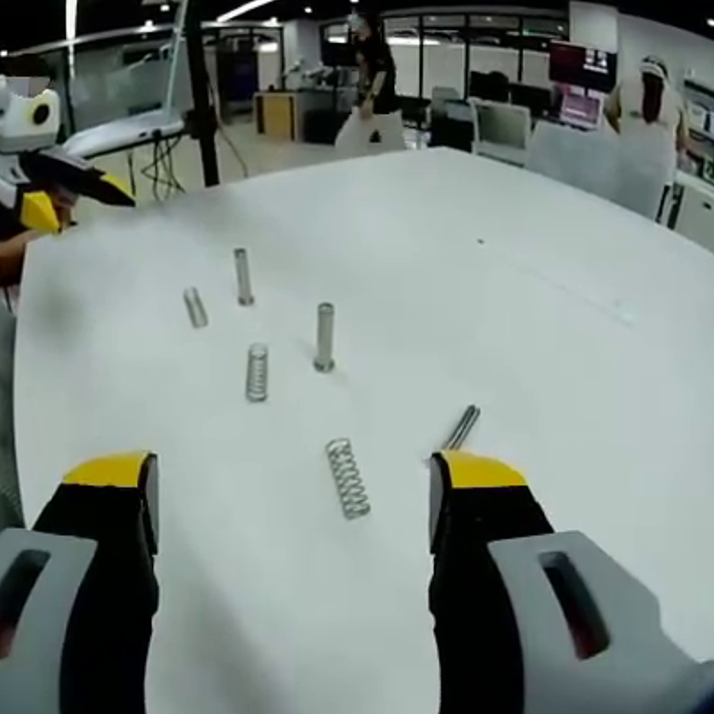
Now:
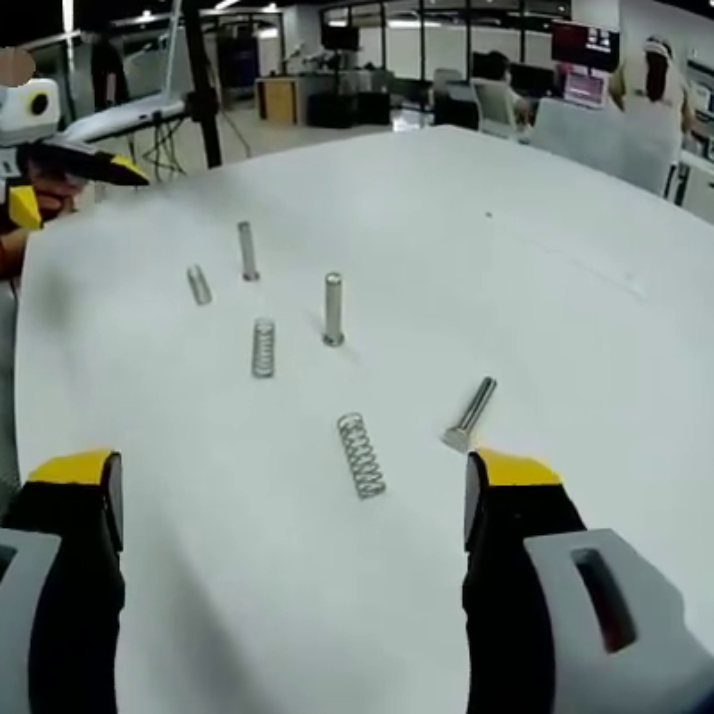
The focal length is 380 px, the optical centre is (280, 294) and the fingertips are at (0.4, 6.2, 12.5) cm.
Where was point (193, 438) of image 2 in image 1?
[190, 457]
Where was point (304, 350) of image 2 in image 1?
[296, 375]
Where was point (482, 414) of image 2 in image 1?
[465, 440]
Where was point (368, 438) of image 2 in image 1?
[355, 462]
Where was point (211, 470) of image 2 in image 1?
[207, 488]
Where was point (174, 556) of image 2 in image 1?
[187, 565]
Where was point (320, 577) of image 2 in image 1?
[308, 592]
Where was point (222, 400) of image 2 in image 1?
[217, 421]
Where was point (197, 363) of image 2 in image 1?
[193, 384]
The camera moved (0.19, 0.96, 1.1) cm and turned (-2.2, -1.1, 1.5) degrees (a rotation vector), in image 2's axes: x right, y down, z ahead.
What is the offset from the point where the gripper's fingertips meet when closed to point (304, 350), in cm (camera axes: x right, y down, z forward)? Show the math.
Match in image 1: (296, 375)
Lens distortion: small
Corrected for the turn = (296, 375) rotated by (2.2, 1.1, -1.5) degrees = (305, 359)
Shift in y = 359 - 350 = 9 px, too small to triangulate
Depth by eye ~ 28.2 cm
Right of the camera = (x - centre x) * depth / focal length = (304 - 280) * 28.2 / 380 = 1.8 cm
Down from the camera = (y - centre y) * depth / focal length = (350 - 294) * 28.2 / 380 = 4.2 cm
Offset = (right, down, depth) - fingertips = (1.8, 4.2, 28.2) - (0.4, 6.2, 12.5) = (1.4, -2.0, 15.7) cm
Would closing now pinch that exact spot? no
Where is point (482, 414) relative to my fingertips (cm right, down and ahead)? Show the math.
Match in image 1: (465, 440)
Lens distortion: too large to triangulate
Depth by eye ~ 21.3 cm
Right of the camera ~ 13.1 cm
Down from the camera ~ 7.8 cm
Offset = (right, down, depth) - fingertips = (13.1, 7.8, 21.3) - (0.4, 6.2, 12.5) = (12.7, 1.6, 8.8) cm
Would closing now pinch that exact spot? no
